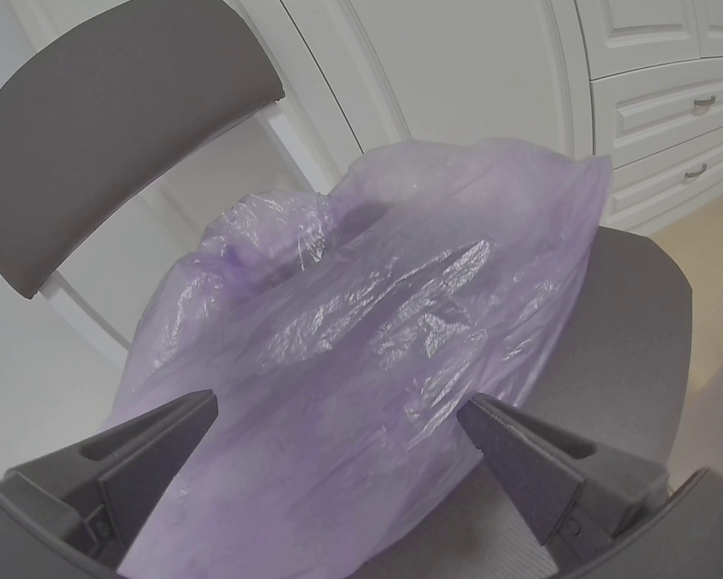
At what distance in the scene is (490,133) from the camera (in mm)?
352

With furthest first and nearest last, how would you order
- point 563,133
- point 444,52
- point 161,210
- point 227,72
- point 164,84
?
1. point 161,210
2. point 563,133
3. point 444,52
4. point 227,72
5. point 164,84

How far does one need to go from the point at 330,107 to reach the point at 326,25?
11.1 cm

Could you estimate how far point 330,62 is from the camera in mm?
276

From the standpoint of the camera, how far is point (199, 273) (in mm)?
139

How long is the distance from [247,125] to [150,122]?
0.153m

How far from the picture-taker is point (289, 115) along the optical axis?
32.3cm

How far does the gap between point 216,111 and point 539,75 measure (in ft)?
1.462

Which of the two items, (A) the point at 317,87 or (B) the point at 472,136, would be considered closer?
(A) the point at 317,87

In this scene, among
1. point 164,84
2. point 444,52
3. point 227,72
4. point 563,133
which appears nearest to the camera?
point 164,84

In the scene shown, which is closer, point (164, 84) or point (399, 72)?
point (164, 84)

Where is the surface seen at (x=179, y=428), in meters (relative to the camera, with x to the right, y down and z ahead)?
(-0.052, 0.042, 0.064)

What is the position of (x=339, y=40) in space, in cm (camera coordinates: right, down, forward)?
(-2.1, -31.5, 25.6)

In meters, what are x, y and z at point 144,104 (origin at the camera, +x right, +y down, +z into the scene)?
(-0.210, -0.177, 0.174)

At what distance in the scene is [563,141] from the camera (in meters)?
0.355

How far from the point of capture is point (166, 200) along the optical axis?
0.392 m

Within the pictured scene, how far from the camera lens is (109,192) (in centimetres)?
18.1

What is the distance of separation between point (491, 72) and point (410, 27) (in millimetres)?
130

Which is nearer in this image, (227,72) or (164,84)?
(164,84)

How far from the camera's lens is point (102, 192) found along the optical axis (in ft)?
0.575

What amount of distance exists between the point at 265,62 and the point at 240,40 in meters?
0.040

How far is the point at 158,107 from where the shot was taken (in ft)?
0.600

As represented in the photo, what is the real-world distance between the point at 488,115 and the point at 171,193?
539 millimetres
